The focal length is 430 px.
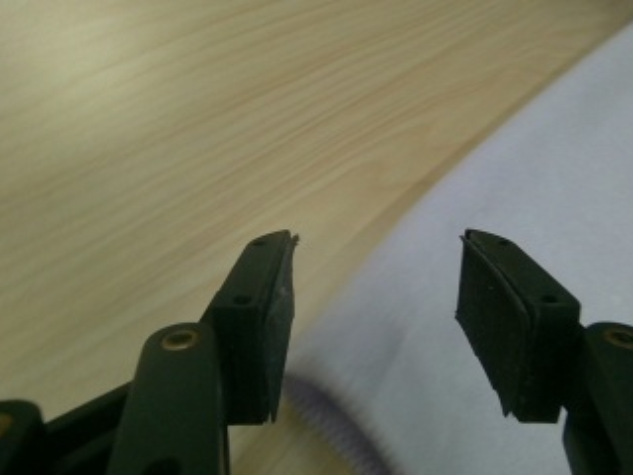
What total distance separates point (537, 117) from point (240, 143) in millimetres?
154

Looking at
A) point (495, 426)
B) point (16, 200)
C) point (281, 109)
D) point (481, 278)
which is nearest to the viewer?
point (481, 278)

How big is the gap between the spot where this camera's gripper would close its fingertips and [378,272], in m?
0.046

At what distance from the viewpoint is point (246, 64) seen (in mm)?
210

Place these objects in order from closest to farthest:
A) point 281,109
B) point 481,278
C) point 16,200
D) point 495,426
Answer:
point 481,278 < point 495,426 < point 16,200 < point 281,109

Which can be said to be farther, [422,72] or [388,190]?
[422,72]

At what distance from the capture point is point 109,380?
13.0cm

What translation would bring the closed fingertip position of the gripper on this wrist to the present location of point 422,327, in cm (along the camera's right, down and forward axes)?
(2.1, 2.3, 3.0)

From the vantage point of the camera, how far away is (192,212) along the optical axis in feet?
0.534

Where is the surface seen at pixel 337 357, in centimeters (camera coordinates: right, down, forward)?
(0.6, 3.5, 12.5)

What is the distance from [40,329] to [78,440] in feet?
0.282

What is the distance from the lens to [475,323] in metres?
0.092

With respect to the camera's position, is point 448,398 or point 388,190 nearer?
point 448,398

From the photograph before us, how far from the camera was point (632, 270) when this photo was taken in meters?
0.180

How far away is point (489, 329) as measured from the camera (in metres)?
0.085

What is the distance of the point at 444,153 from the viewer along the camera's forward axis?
0.204 m

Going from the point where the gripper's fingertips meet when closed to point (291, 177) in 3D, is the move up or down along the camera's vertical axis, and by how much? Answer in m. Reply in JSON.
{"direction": "up", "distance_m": 0.033}

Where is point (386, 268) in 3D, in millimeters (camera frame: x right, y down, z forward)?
(26, 11, 159)

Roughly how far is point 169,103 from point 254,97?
0.037 meters

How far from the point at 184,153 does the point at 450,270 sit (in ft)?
0.378

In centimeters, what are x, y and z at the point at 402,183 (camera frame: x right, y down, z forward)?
(3.8, -2.4, 18.9)

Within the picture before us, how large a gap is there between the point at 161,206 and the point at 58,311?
4.8cm

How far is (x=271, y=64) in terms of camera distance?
0.213 metres

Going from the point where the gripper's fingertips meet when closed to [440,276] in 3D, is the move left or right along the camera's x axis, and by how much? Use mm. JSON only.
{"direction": "right", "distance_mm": 32}

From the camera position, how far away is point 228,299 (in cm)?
7.5

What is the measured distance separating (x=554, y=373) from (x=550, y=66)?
9.96 inches

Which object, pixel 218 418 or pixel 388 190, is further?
pixel 388 190
